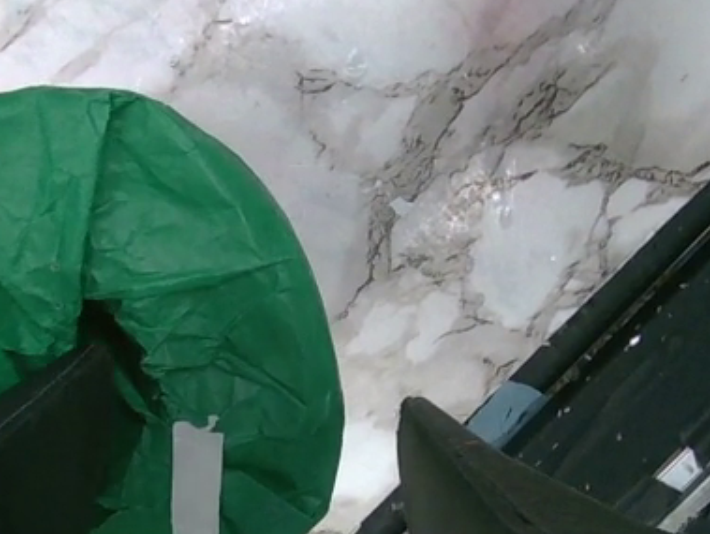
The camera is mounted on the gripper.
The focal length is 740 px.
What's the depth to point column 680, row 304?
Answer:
Estimated at 28.2 cm.
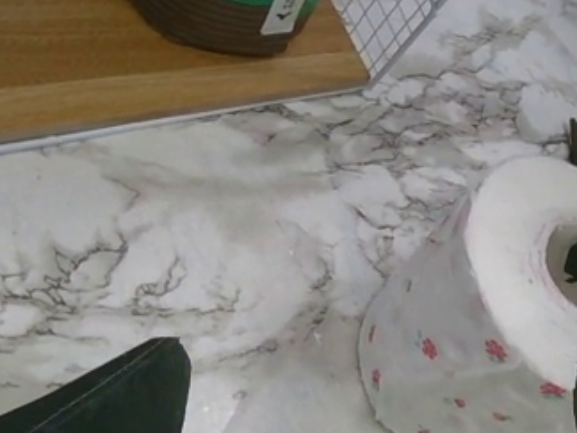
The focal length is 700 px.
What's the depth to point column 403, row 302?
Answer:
Estimated at 30.8 cm.
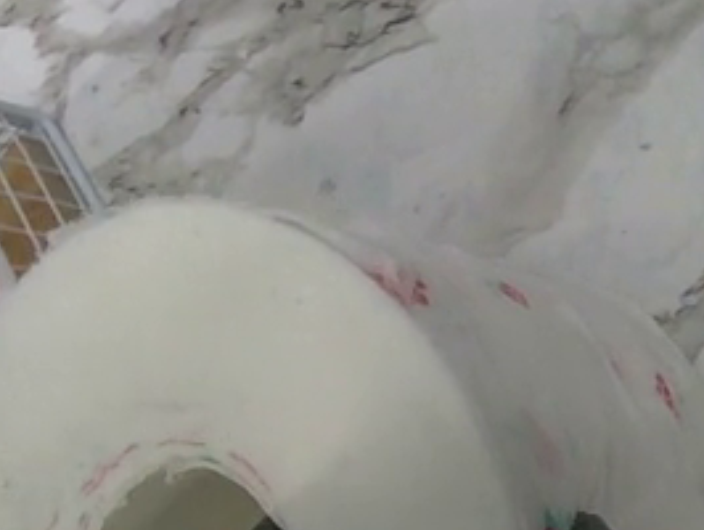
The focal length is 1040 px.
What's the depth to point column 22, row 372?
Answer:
Estimated at 15.7 cm.
